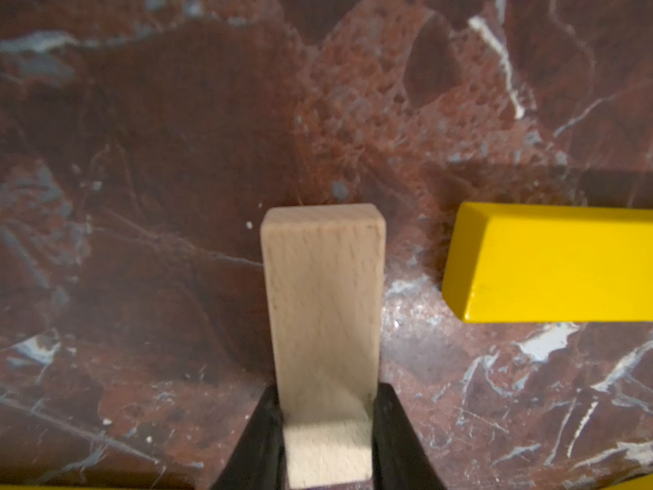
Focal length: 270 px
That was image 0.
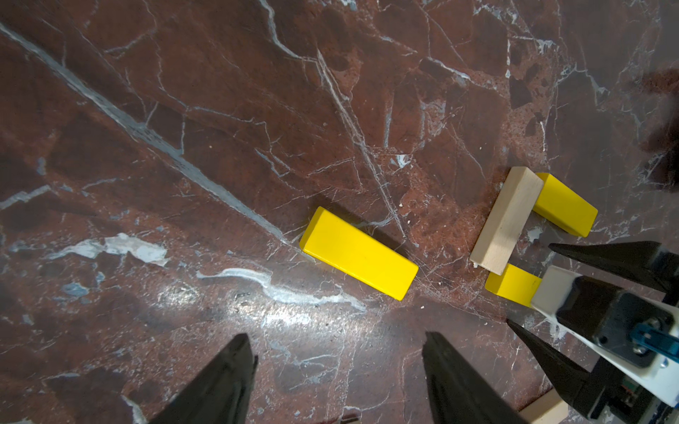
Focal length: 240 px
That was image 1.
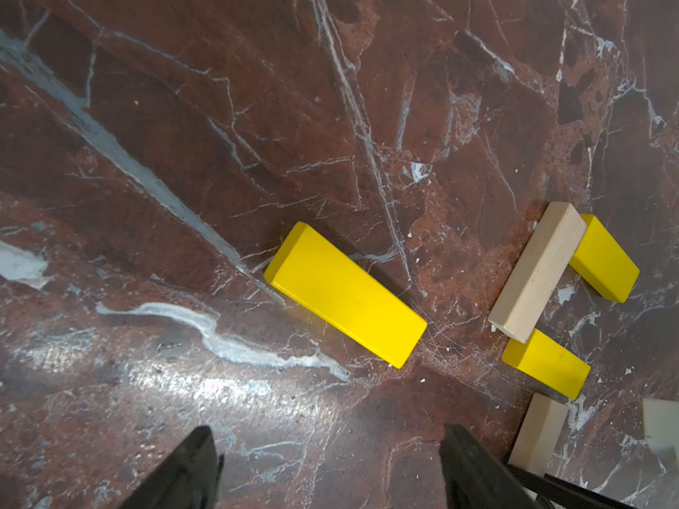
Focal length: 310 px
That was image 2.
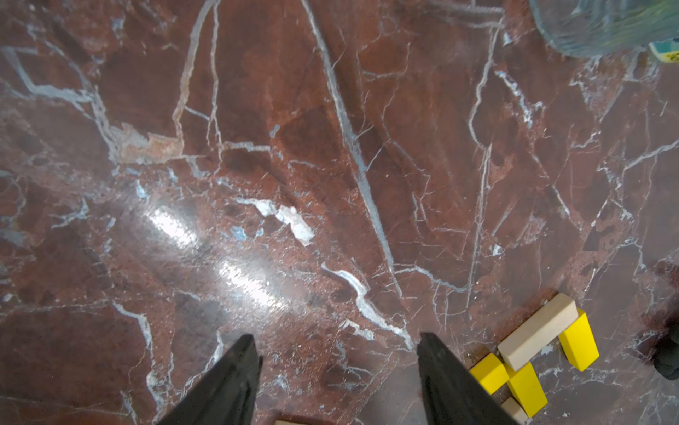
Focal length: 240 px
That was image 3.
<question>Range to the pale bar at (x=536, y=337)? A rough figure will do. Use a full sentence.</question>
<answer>The camera sees the pale bar at (x=536, y=337) at a depth of 10 inches.</answer>
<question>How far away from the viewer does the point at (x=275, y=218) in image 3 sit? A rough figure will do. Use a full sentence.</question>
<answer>Looking through the camera, the point at (x=275, y=218) in image 3 is about 6 inches away.</answer>
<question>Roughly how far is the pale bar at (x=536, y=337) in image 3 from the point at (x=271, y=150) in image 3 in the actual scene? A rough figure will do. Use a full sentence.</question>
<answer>The segment joining the pale bar at (x=536, y=337) in image 3 and the point at (x=271, y=150) in image 3 has a length of 12 inches.</answer>
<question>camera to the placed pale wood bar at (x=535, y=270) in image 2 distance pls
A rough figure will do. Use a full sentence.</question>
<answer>The range from the camera to the placed pale wood bar at (x=535, y=270) in image 2 is 8 inches.</answer>
